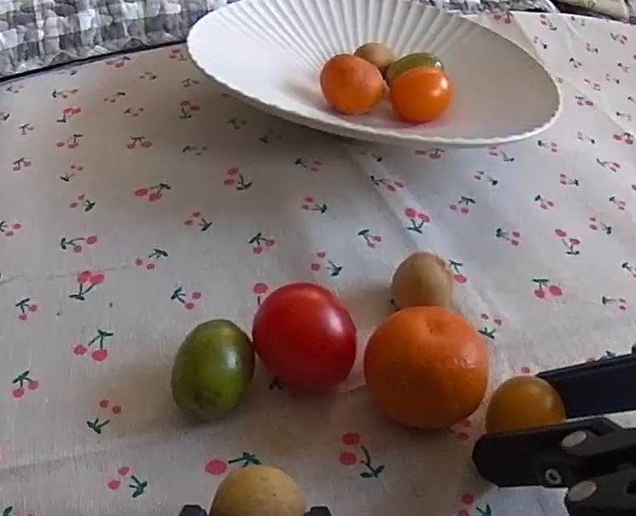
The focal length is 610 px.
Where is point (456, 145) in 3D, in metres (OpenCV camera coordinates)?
(0.062, -0.052, 0.270)

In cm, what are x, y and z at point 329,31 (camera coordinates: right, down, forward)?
(1.1, -16.0, 40.9)

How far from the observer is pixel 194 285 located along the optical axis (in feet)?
0.844

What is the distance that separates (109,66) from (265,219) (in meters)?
0.208

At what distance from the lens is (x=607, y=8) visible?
1.721ft

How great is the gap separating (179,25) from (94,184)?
0.182 meters

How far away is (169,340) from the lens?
233 millimetres

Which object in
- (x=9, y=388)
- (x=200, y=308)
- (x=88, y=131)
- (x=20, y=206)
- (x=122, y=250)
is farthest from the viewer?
(x=88, y=131)

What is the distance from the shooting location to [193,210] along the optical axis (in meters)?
0.293

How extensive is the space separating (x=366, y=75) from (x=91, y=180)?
0.161 meters

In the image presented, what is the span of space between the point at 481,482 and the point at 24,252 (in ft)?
0.731

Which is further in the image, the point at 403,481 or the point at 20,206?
the point at 20,206

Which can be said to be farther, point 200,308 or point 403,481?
point 200,308

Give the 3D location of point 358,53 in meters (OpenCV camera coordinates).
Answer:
(0.028, -0.132, 0.378)

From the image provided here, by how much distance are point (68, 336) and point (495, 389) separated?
6.68 inches

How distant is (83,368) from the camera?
22.1 centimetres

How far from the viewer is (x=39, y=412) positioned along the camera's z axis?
20.3 centimetres

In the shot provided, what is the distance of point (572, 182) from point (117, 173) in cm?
25.5

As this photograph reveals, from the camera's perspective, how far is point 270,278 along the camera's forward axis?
26.1 cm

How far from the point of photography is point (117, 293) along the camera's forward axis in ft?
0.823

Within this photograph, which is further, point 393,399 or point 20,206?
point 20,206

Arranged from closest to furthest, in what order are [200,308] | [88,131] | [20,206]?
1. [200,308]
2. [20,206]
3. [88,131]

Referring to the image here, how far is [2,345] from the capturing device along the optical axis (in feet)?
0.739
